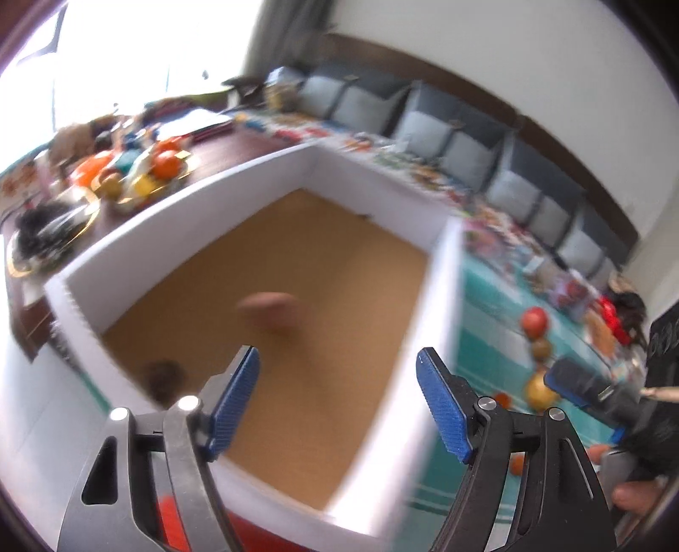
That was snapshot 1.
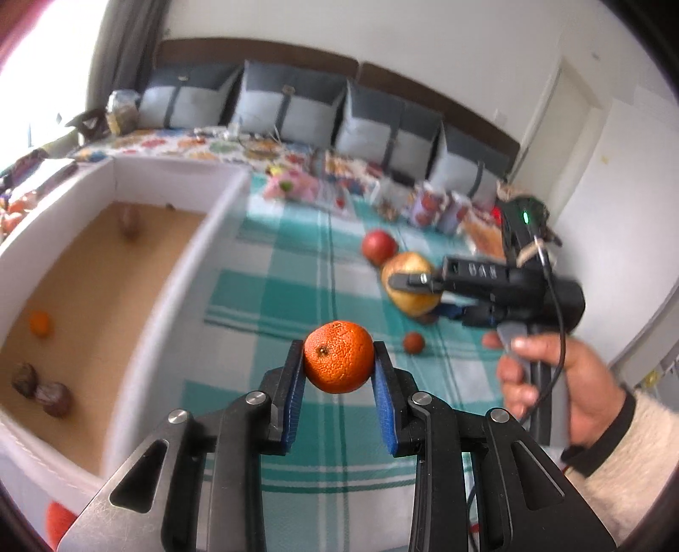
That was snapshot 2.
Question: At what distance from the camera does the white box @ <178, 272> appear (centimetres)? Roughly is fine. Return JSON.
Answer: {"estimate_cm": 20}

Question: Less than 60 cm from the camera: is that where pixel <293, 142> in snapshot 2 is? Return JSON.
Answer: {"estimate": false}

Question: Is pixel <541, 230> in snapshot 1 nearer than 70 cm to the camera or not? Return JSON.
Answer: {"estimate": false}

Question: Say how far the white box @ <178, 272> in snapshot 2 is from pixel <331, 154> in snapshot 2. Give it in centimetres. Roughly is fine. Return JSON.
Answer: {"estimate_cm": 122}

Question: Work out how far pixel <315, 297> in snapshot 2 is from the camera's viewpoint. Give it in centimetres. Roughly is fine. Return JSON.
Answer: {"estimate_cm": 37}

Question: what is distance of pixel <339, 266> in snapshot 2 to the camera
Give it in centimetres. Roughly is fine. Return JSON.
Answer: {"estimate_cm": 44}

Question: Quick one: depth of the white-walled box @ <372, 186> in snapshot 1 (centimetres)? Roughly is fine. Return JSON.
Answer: {"estimate_cm": 45}

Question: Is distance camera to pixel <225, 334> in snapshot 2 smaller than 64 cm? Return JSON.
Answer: {"estimate": true}

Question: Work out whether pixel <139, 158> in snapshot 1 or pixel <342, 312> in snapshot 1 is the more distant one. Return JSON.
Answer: {"estimate": "pixel <139, 158> in snapshot 1"}

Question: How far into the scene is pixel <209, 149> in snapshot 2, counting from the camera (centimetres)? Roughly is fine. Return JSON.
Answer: {"estimate_cm": 89}

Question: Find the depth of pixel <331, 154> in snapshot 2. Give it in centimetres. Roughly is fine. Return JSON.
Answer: {"estimate_cm": 124}

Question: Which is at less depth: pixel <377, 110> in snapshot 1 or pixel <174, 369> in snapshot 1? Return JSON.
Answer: {"estimate": "pixel <174, 369> in snapshot 1"}

